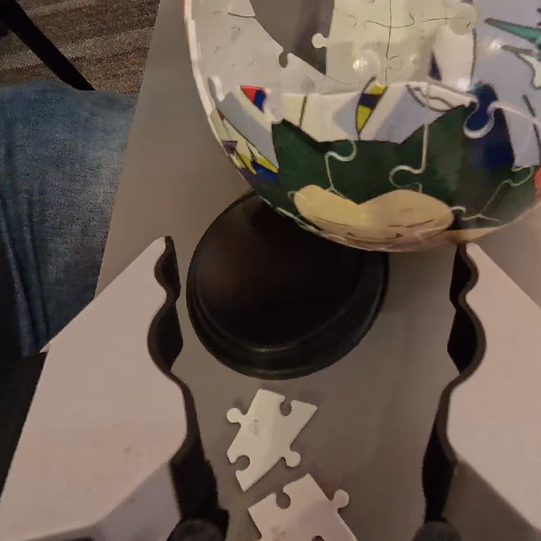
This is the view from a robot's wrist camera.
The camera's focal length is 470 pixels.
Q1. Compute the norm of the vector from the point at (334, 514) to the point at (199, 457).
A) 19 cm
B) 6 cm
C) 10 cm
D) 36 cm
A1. C

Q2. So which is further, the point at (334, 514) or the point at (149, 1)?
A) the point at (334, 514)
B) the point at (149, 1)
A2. B

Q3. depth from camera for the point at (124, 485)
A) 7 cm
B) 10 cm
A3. A

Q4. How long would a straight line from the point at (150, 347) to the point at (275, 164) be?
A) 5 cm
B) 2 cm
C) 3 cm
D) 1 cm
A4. A

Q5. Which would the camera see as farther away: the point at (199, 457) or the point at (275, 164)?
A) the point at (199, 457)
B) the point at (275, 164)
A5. B

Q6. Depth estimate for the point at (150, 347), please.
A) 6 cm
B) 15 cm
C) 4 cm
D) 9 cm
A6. D

